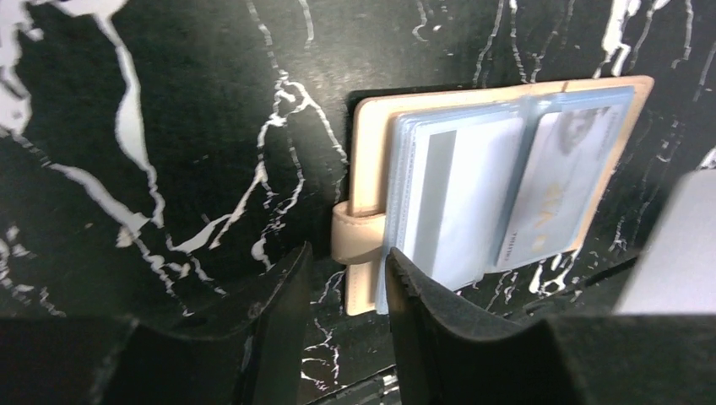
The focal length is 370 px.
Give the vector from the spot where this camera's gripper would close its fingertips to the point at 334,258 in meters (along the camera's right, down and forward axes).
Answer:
(-0.004, 0.003, -0.002)

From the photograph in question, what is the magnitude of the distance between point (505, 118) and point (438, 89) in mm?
30

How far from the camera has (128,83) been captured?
0.316 feet

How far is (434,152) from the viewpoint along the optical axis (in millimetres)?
131

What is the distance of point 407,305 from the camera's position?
3.45 inches

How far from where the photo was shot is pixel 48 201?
10.2cm

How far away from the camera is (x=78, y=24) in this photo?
0.086m

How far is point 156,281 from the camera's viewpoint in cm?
12.9

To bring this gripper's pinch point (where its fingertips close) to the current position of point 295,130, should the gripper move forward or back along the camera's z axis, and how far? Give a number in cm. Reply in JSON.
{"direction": "back", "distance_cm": 2.8}

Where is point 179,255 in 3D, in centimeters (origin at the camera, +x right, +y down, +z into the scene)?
(-6.0, 1.7, 12.7)

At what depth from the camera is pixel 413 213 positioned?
0.466ft

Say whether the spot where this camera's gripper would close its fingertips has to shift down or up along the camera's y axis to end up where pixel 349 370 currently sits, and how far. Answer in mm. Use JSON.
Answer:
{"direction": "down", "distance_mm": 76}

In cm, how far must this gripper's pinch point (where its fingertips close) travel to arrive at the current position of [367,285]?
2.7

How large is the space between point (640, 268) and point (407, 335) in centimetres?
9.4

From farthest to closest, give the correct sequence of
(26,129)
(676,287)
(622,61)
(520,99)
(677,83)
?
(677,83) → (622,61) → (520,99) → (676,287) → (26,129)

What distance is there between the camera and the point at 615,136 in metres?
0.182

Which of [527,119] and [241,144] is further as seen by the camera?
[527,119]

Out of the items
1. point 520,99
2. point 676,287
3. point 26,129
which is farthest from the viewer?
point 520,99

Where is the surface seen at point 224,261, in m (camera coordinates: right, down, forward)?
(-0.048, 0.021, 0.136)

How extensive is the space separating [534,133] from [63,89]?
16.4cm

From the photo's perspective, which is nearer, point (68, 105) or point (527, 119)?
point (68, 105)

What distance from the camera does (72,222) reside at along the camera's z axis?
0.353ft

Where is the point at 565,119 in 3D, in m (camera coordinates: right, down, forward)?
(0.094, -0.038, 0.159)

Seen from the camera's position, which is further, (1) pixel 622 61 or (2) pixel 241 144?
(1) pixel 622 61

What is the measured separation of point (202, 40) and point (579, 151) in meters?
0.169

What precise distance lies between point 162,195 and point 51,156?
2.9 cm

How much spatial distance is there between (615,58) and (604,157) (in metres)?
0.048
